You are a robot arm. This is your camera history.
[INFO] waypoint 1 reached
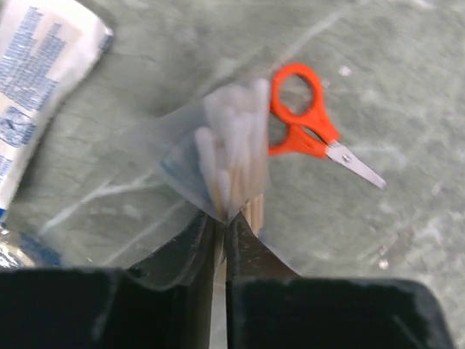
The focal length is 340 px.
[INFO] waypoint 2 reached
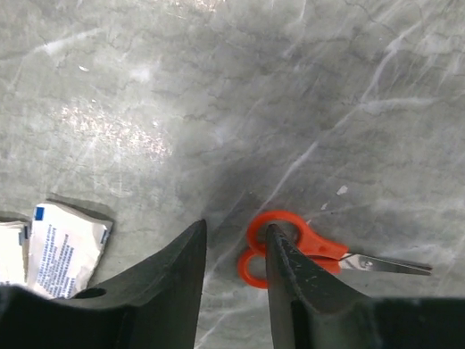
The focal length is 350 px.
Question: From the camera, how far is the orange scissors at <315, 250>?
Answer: ~15 centimeters

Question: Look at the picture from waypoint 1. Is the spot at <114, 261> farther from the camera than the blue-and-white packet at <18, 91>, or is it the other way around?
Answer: the spot at <114, 261>

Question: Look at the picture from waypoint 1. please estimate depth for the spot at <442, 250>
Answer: ~22 centimeters

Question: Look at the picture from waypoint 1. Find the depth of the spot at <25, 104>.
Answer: ~11 centimeters

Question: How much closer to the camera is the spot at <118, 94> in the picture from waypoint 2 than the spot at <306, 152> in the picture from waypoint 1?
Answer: 3 centimeters

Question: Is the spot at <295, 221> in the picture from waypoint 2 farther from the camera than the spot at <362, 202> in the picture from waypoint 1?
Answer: no

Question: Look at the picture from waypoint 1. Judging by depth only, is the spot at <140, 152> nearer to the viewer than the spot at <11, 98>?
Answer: no

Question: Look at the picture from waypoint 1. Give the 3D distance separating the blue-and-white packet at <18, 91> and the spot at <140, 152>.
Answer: ~5 centimeters

